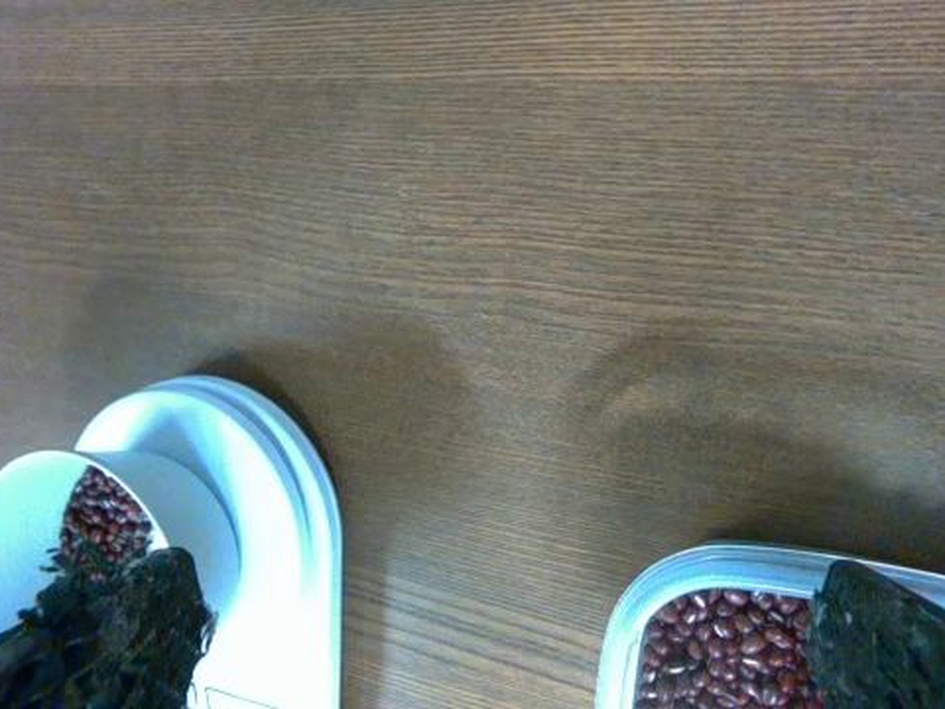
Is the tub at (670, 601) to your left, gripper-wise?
no
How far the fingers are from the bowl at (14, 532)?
roughly 309mm
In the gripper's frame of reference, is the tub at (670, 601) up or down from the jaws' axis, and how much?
down by 88mm
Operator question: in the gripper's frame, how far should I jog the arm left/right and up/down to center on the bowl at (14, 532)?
left by 233mm / down by 126mm
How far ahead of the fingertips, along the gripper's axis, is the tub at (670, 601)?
roughly 84mm
